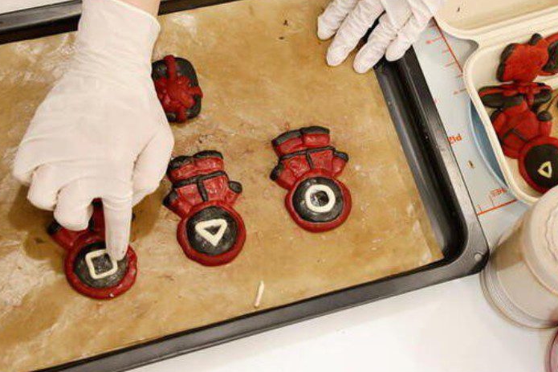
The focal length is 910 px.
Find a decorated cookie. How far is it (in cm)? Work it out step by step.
Location: (205, 208)
Edges: (192, 156), (220, 264)
Apparent size = sqrt((220 - 192)^2 + (264 - 156)^2) = 112 px
Real size: about 8.8 cm
Distance from the camera = focal length * real size / apparent size = 910 * 8.8 / 112 = 71.5 cm
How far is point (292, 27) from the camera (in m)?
0.783
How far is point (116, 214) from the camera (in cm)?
66.2
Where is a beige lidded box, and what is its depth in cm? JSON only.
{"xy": [546, 8], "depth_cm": 80.7}
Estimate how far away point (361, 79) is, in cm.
78.0
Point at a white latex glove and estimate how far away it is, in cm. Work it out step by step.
Location: (100, 124)
Edges: (81, 228), (120, 2)
Apparent size = sqrt((120 - 81)^2 + (228 - 2)^2) = 229 px
Real size: about 16.7 cm
Distance from the camera = focal length * real size / apparent size = 910 * 16.7 / 229 = 66.4 cm
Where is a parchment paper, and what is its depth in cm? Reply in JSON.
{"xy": [232, 121], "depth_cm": 75.3}
